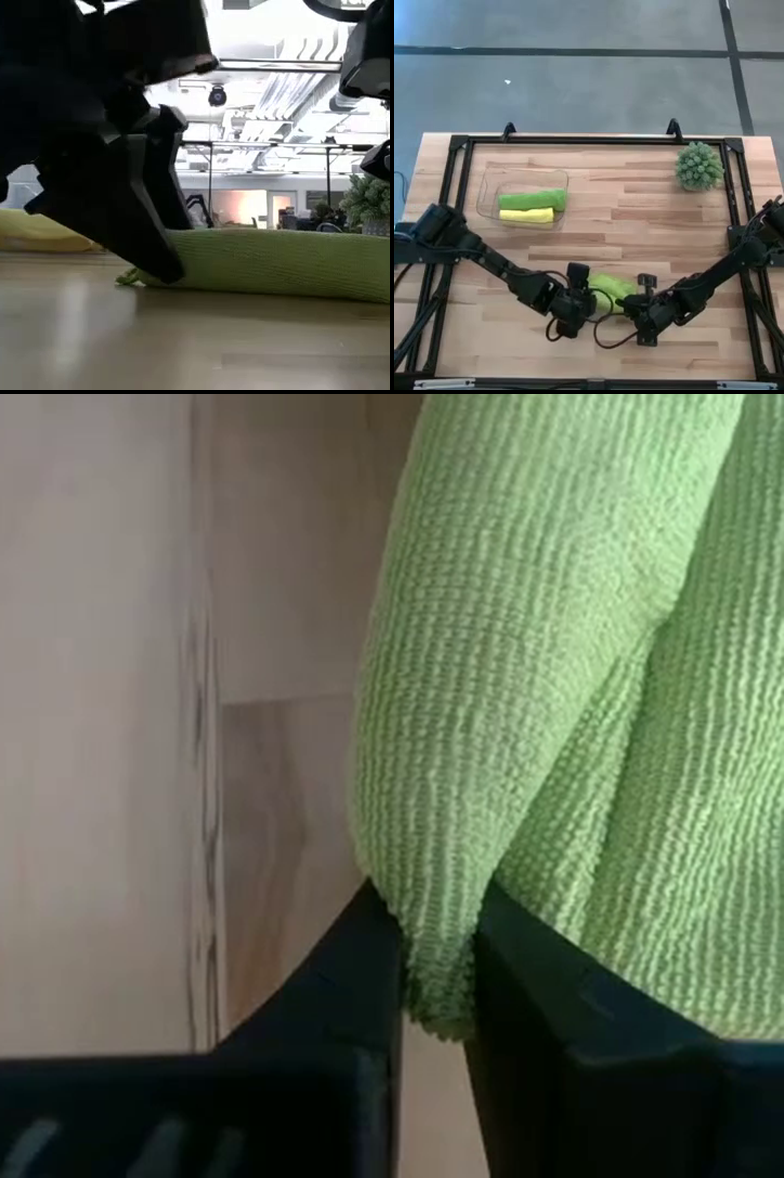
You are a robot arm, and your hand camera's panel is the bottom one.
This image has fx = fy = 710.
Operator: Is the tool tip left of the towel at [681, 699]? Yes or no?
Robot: yes
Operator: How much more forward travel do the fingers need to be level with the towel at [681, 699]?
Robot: 0.9 in
